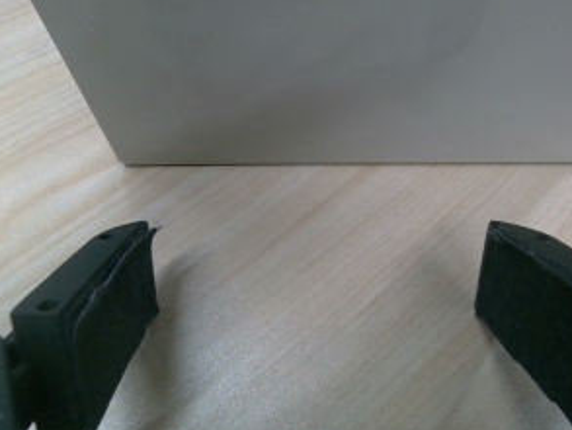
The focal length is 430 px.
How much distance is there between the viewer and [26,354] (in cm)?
6.0

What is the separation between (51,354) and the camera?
0.060m

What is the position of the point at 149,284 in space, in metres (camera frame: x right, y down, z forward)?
(-0.030, 0.015, 0.092)

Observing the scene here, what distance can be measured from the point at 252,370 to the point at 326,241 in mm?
40

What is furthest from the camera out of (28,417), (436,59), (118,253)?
(436,59)

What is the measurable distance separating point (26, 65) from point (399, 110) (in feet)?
0.433

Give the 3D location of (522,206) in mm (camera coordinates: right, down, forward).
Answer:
(70, -3, 127)

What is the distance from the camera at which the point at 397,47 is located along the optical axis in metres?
0.099

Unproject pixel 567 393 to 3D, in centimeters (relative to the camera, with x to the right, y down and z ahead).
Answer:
(4.5, 2.9, 6.8)

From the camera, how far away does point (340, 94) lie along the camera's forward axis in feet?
0.359

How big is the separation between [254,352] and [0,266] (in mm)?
74

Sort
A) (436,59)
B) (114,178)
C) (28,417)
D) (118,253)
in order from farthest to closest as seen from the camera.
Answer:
(114,178) → (436,59) → (118,253) → (28,417)

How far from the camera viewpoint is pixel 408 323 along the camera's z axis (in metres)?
0.109

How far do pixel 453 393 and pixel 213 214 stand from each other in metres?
0.078

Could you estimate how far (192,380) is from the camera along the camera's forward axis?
0.101 meters

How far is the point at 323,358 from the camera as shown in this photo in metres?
0.104

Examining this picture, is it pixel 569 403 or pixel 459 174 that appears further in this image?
pixel 459 174

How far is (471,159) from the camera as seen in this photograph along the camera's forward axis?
0.131 m

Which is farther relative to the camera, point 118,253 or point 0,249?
point 0,249

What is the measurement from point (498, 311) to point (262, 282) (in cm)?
5.6

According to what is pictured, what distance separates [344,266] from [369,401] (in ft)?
0.113

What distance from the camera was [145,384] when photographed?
0.100 m
